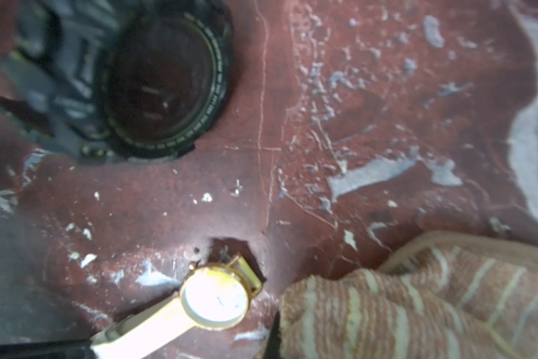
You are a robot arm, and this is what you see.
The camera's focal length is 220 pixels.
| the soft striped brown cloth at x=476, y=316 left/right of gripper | Right |
